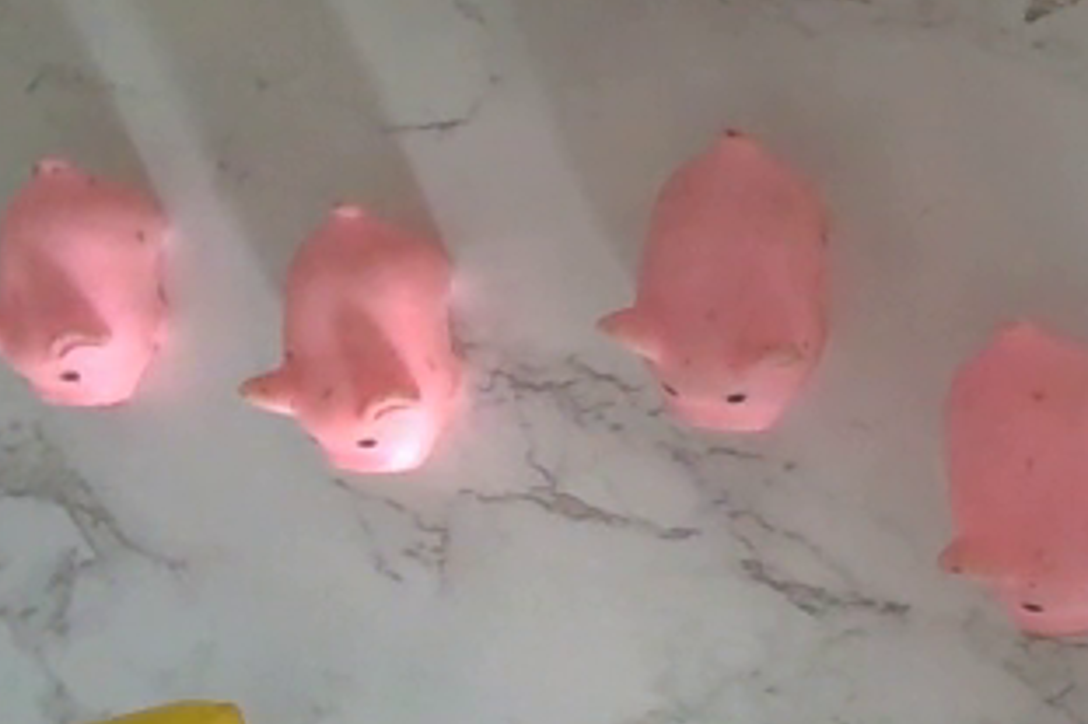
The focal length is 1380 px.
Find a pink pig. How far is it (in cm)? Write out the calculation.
Location: (1051, 466)
Edge pixels: (1050, 634), (1058, 337)
Size in the image = √((1058 - 1050)² + (634 - 337)²) = 297 px
True size ≈ 4.5 cm
Depth = focal length × true size / size in the image = 1380 × 4.5 / 297 = 20.9 cm
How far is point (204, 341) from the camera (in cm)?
28.0
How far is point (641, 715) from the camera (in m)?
0.247
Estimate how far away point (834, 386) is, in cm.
23.7
